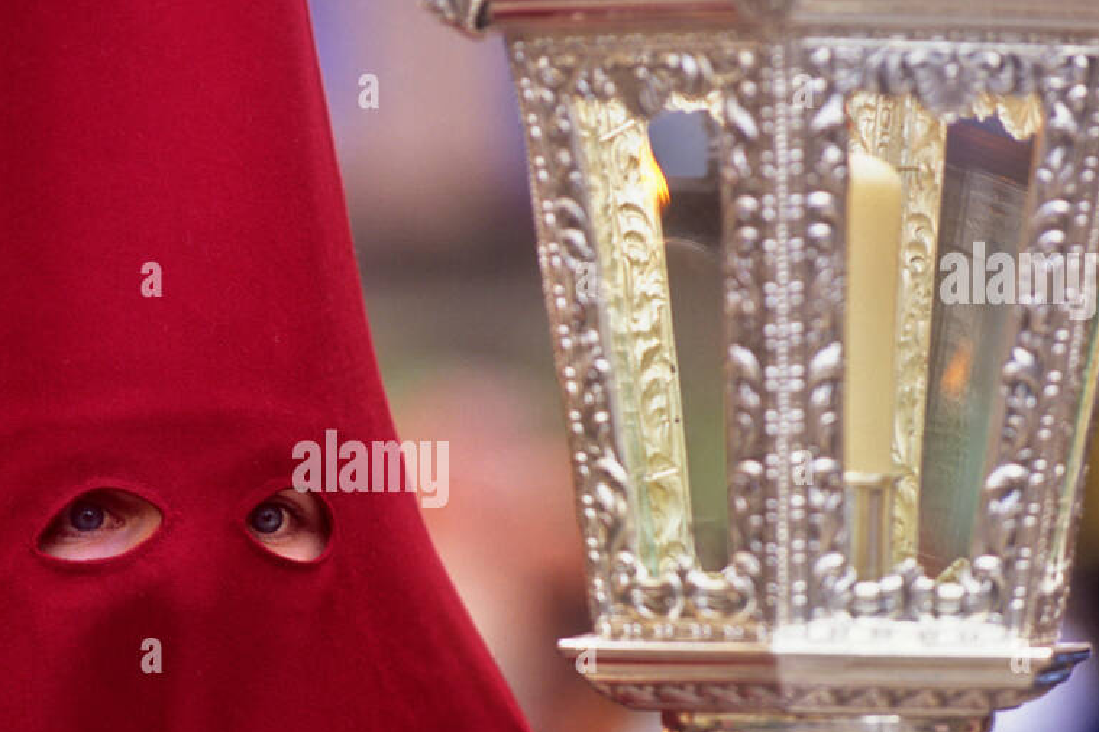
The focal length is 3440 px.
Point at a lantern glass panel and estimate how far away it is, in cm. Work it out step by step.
Pixel: (666, 317)
Opposite edges: (647, 119), (685, 566)
Apparent size = √((685 - 647)² + (566 - 119)²) = 449 px
Actual size ≈ 16.2 cm
Depth = focal length · actual size / apparent size = 3440 · 16.2 / 449 = 124.1 cm
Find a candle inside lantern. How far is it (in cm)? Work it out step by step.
Pixel: (872, 313)
Opposite edges: (868, 473), (876, 158)
Apparent size = √((876 - 868)² + (473 - 158)²) = 315 px
Actual size ≈ 11.3 cm
Depth = focal length · actual size / apparent size = 3440 · 11.3 / 315 = 123.4 cm
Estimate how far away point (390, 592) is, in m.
1.373
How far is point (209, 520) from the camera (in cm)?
133.0
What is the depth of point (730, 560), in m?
1.228
